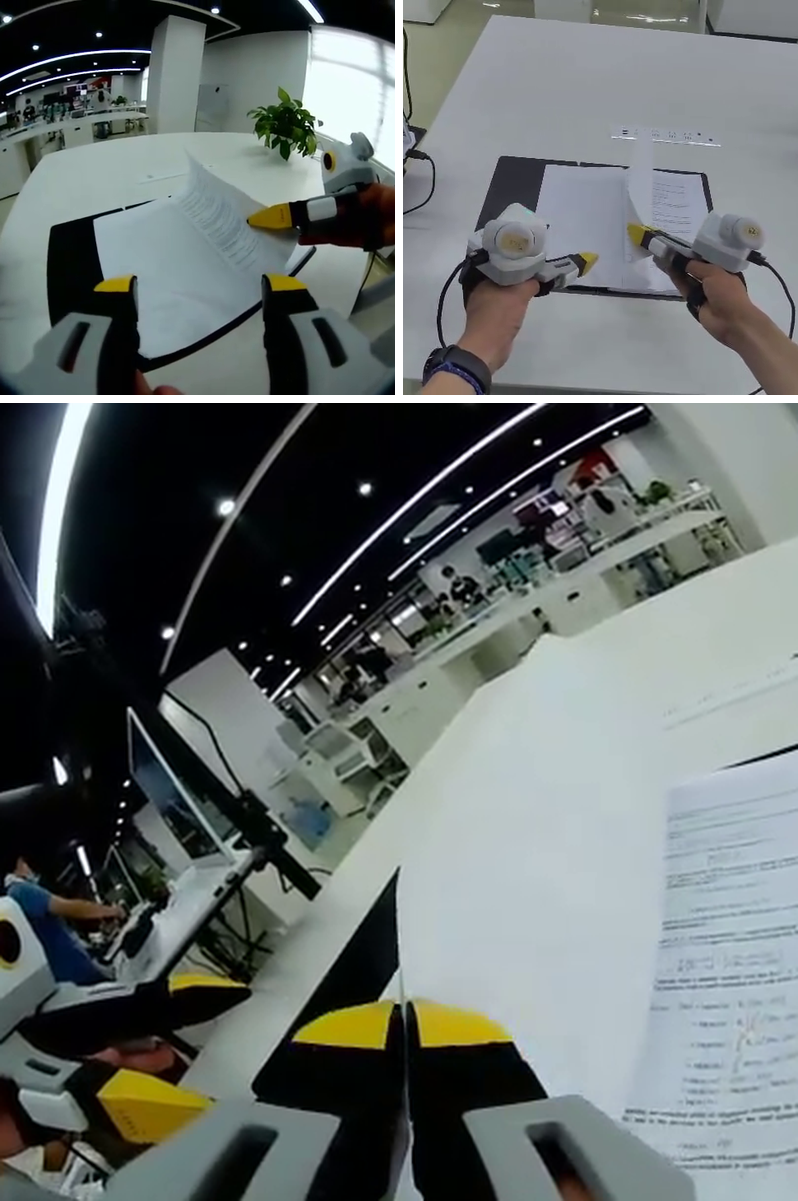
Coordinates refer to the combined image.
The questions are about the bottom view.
Operator: Tell me the distance from the viewpoint to the sheet seen at (538, 854). A rough figure will do. Tell me briefly.
Robot: The sheet seen at (538, 854) sits about 324 millimeters away.
Operator: Find the distance between the point at (165, 992) and the camera. A rough figure will do. Tell me briefly.
Robot: Roughly 189 millimeters from the viewpoint.
Operator: Can you tell how far the point at (428, 831) is from the camera? A rough figure will do. Tell me briefly.
Robot: Maybe 538 millimeters.
